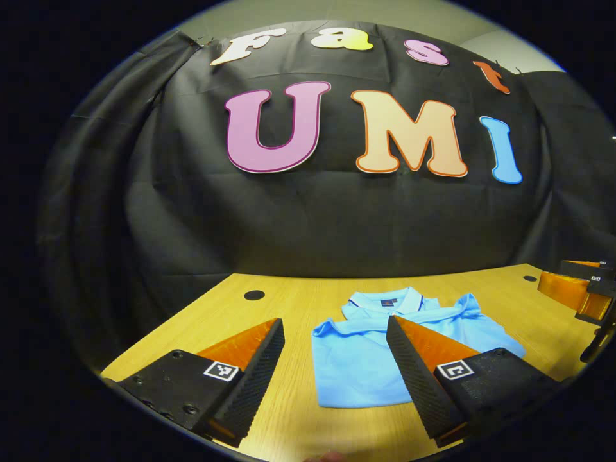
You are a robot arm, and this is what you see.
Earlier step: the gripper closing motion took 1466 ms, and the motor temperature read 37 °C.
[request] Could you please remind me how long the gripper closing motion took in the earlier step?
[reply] The gripper closing motion took 1466 ms.
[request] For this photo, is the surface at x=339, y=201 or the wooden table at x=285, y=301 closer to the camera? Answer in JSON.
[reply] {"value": "wooden table at x=285, y=301"}
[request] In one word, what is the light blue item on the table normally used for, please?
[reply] Wearing
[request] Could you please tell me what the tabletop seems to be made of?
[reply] Light-coloured wood
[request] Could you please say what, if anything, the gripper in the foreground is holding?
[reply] The gripper is not holding anything; its jaws are open.
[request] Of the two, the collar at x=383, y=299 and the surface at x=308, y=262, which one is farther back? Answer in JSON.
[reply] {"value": "surface at x=308, y=262"}
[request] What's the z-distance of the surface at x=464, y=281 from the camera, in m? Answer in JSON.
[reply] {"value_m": 0.43}
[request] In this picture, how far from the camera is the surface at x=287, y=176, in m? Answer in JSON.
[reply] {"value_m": 0.52}
